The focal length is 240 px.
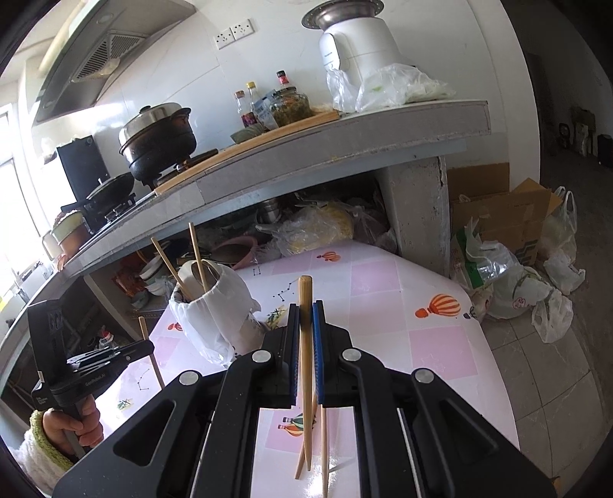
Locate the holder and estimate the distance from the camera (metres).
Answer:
(218, 306), 0.310 metres

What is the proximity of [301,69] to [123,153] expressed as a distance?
731 millimetres

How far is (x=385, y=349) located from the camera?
1.052ft

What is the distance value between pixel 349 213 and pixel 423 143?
14.19 inches

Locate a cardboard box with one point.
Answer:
(509, 245)

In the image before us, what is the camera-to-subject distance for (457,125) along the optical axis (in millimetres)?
313

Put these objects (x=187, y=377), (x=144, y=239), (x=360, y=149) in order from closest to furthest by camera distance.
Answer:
(x=187, y=377) < (x=360, y=149) < (x=144, y=239)

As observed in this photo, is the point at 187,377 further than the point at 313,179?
No

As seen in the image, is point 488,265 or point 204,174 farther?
point 488,265

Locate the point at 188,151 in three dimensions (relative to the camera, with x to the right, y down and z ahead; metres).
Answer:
(-0.401, -0.352, 0.693)

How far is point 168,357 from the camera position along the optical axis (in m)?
0.447

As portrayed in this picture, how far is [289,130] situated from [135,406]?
0.652 meters

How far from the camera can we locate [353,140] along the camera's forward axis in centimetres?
36.5

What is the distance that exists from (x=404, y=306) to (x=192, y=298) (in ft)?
1.197

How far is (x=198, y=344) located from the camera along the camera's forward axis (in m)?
0.314

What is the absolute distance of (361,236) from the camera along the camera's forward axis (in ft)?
2.201

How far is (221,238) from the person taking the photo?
96.4 cm

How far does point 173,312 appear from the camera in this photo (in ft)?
1.020

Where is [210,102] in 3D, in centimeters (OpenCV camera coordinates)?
(-41.0, -66.3, 82.1)
